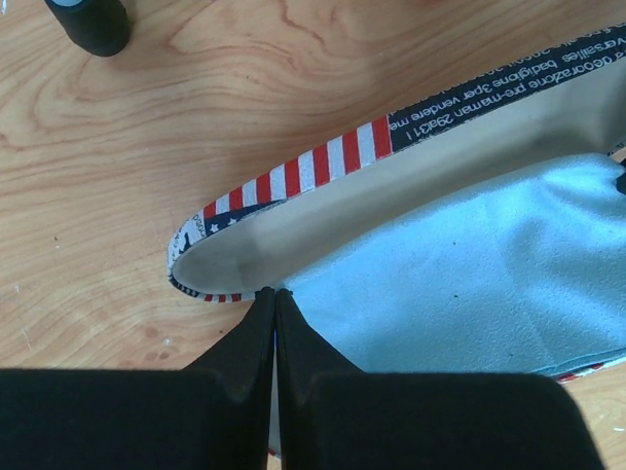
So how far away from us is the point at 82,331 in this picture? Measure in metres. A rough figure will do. That's 0.17 metres.
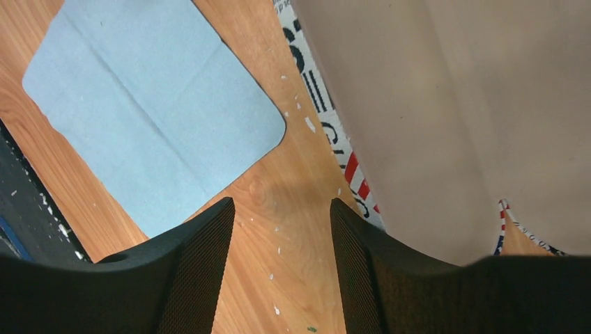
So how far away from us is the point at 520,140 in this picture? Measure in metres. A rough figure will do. That's 0.13 metres.
